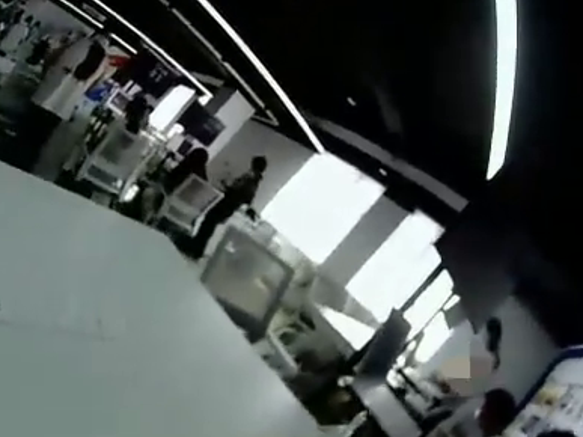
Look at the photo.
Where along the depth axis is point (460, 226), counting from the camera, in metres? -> roughly 0.71 m
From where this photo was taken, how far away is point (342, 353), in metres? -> roughly 1.95 m
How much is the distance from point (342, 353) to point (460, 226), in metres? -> roughly 1.52 m
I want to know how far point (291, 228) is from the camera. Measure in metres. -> roughly 5.48 m
